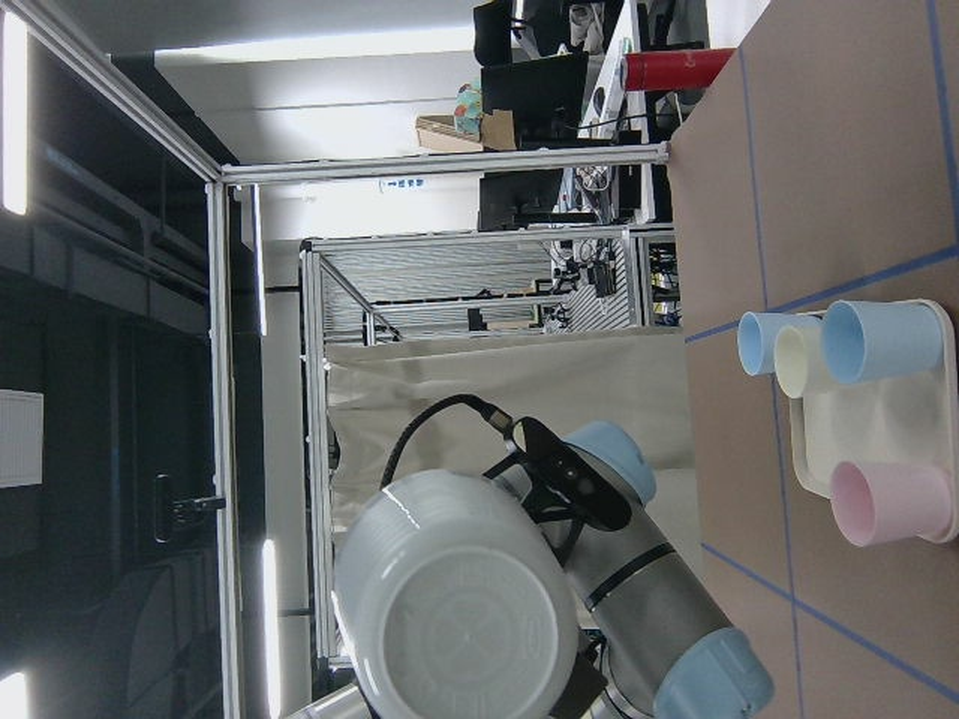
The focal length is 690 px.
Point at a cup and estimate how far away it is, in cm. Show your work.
Position in the image: (884, 502)
Endpoints: (891, 463), (891, 539)
Size in the image = 539 - 463 = 76 px
Physical size ≈ 6.6 cm
Distance = focal length · physical size / size in the image = 690 · 6.6 / 76 = 59.9 cm
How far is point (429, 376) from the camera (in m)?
1.931
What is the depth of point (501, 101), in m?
2.142
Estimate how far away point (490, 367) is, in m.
1.928
